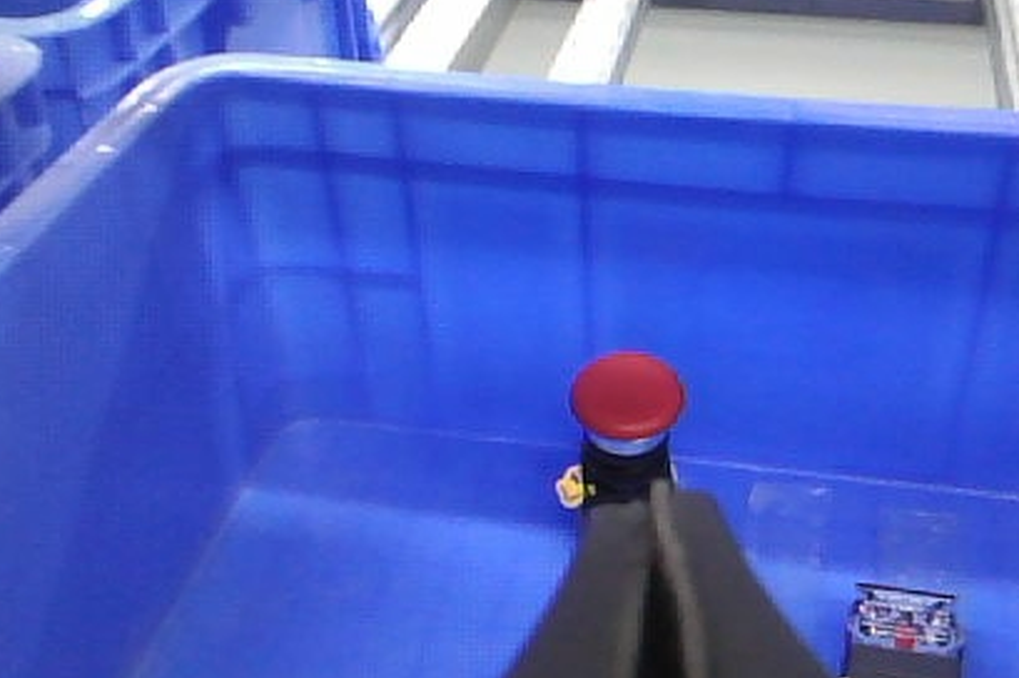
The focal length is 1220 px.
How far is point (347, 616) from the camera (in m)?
0.42
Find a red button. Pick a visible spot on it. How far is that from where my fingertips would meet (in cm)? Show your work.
Where the fingertips would meet: pixel (655, 590), depth: about 11.7 cm
Red button: pixel (629, 395), depth: about 39.7 cm
Ahead = object depth - fingertip depth = 39.7 - 11.7 = 28.0 cm
Right of the fingertips: about -0.7 cm
Down from the fingertips: about 1.3 cm
Straight-line distance = sqrt(ahead^2 + right^2 + down^2) = sqrt(28.0^2 + (-0.7)^2 + 1.3^2) = 28.0 cm
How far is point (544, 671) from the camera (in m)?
0.08
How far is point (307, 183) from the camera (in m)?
0.42
